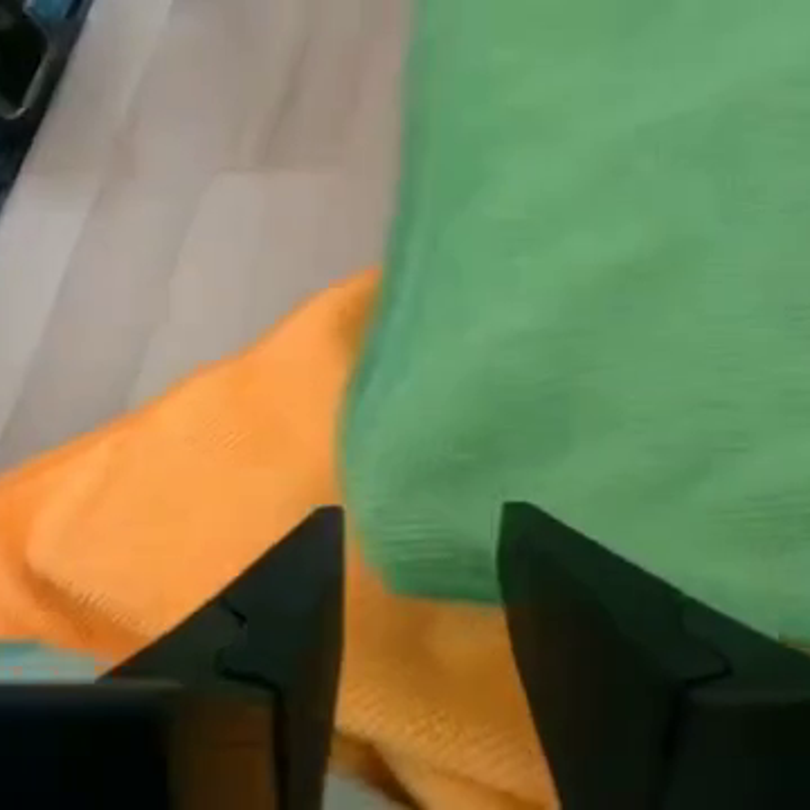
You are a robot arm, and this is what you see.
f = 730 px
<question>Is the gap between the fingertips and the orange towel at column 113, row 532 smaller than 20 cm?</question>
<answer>Yep</answer>
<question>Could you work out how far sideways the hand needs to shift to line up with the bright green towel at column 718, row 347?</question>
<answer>For the bright green towel at column 718, row 347: 6.3 cm to the right.</answer>
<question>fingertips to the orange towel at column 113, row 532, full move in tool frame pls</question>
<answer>The hand-frame displacement from the fingertips to the orange towel at column 113, row 532 is 7.2 cm to the left, 4.0 cm down and 6.8 cm forward.</answer>
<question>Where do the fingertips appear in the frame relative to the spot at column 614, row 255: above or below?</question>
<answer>In the frame, the fingertips are below the spot at column 614, row 255.</answer>
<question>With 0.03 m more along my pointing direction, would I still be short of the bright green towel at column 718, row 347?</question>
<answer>Yep</answer>
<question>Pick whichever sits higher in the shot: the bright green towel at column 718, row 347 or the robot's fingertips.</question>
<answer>The bright green towel at column 718, row 347 is higher in the shot.</answer>
